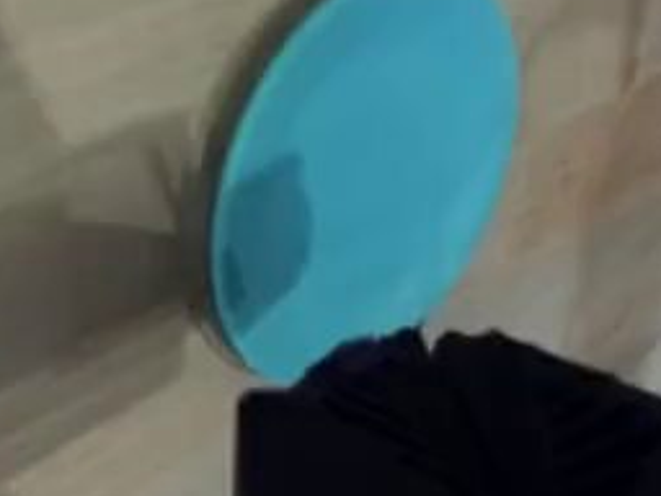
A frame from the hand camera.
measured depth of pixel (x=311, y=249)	243 millimetres.
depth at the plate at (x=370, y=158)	248 millimetres.
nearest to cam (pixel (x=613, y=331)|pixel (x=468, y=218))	Pixel (x=468, y=218).
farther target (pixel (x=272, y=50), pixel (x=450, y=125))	Pixel (x=450, y=125).
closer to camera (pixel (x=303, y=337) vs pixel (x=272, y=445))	Pixel (x=272, y=445).
